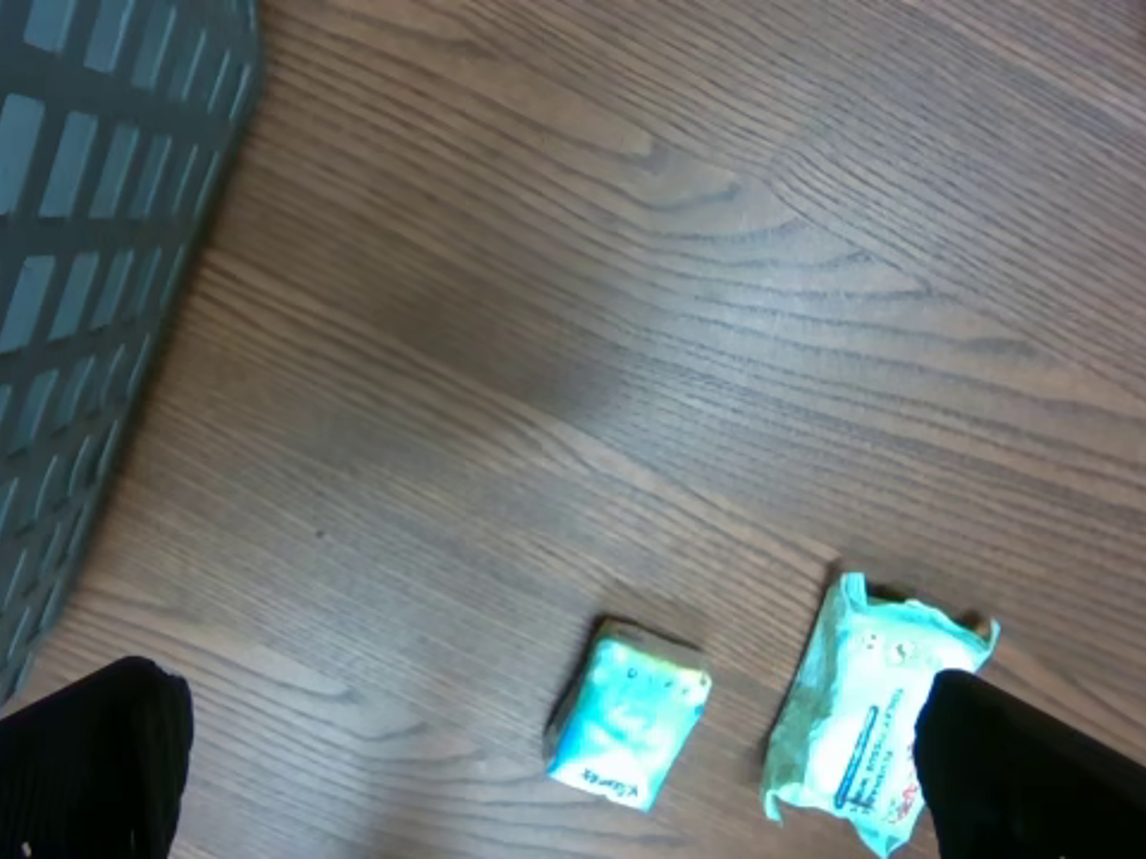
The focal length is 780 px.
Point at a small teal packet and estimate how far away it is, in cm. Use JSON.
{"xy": [633, 702], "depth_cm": 33.7}
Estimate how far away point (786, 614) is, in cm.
35.8
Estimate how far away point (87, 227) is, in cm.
20.4
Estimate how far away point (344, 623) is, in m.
0.361
